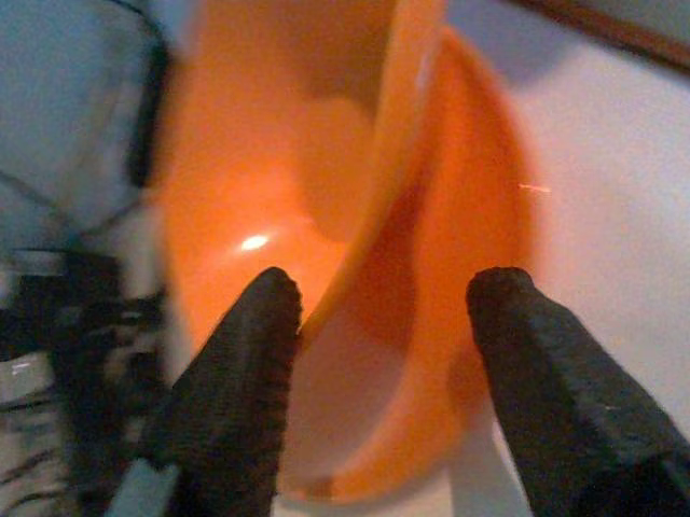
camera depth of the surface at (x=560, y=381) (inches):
2.5
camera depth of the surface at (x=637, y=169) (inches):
4.5
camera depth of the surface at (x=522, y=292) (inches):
3.3
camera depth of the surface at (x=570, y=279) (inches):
4.9
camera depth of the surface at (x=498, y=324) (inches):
3.3
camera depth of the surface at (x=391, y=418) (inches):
6.1
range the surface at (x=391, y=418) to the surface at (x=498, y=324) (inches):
3.4
